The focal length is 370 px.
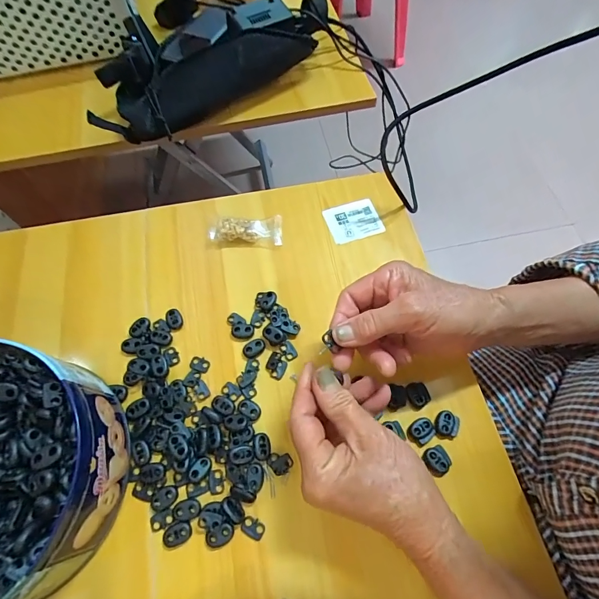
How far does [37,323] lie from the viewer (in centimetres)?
49.3

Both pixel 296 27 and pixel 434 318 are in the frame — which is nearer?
pixel 434 318

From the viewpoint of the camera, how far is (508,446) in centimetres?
34.0

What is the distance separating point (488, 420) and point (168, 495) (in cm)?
27.9

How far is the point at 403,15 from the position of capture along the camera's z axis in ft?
3.79

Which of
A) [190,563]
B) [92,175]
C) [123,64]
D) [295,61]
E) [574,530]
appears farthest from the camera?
[92,175]

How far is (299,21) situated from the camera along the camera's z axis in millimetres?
486

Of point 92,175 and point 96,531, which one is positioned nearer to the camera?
point 96,531

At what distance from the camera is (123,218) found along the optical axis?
42.3cm

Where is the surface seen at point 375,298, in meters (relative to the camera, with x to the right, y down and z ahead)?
(0.062, -0.001, 0.295)

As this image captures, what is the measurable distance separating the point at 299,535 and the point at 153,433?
0.14 m

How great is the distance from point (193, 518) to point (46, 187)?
2.921 feet

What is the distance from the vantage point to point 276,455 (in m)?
0.31

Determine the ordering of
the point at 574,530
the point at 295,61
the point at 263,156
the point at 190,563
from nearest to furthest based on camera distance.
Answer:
the point at 574,530
the point at 190,563
the point at 295,61
the point at 263,156

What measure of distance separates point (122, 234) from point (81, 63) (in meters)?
0.31

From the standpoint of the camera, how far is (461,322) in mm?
263

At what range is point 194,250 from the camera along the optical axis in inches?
15.64

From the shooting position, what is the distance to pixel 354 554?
0.28 meters

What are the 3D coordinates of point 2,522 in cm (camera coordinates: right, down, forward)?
(-19.6, 14.7, 24.1)

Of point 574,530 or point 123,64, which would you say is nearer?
point 574,530

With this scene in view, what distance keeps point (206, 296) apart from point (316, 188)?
0.19 m

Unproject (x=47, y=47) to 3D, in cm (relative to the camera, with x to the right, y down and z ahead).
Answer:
(-35.0, -35.0, 50.8)

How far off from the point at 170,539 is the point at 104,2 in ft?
2.06
